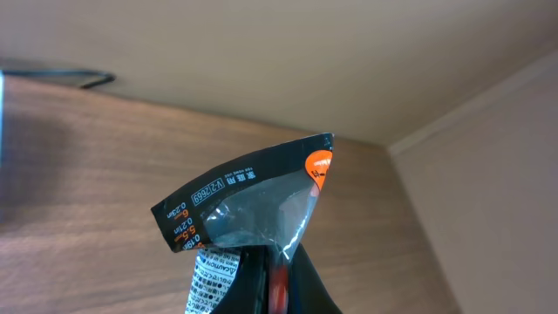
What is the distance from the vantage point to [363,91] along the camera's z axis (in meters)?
0.503

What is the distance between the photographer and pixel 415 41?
16.35 inches

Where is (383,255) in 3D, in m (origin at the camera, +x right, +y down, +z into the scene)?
(0.193, 0.183, 0.524)

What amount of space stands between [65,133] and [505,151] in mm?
723

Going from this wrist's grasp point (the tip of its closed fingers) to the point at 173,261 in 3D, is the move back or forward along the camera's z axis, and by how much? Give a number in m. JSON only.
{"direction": "forward", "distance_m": 0.206}

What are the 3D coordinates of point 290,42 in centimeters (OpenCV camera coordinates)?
(1.5, -15.0, 36.6)

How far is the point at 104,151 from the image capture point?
31.3 centimetres

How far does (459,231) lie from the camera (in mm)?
601

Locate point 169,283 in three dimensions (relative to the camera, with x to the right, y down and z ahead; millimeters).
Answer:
(-113, 129, 289)

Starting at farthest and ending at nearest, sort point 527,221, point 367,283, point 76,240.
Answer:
point 527,221, point 367,283, point 76,240

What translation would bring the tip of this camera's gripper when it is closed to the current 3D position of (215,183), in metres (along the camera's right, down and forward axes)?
(-0.021, -0.025, 0.003)

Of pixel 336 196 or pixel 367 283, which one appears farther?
pixel 336 196

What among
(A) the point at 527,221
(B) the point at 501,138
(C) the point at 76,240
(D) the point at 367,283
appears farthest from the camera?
(B) the point at 501,138

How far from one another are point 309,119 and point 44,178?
405 mm

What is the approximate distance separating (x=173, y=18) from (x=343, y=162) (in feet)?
1.379

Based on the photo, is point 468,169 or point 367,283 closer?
point 367,283

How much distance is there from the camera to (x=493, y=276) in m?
0.546

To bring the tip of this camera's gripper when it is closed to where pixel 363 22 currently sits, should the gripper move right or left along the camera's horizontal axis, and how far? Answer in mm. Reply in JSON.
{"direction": "right", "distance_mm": 109}

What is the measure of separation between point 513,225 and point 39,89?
0.768 metres

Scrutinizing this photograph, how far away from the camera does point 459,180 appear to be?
61.4cm

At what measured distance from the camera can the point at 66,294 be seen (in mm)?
237

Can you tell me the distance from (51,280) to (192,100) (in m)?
0.268

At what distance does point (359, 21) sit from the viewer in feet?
1.188

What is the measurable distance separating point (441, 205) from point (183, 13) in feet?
2.083

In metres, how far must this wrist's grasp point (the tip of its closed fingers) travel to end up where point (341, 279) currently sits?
0.382

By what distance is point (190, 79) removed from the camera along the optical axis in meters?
0.379

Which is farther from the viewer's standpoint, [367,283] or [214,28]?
[367,283]
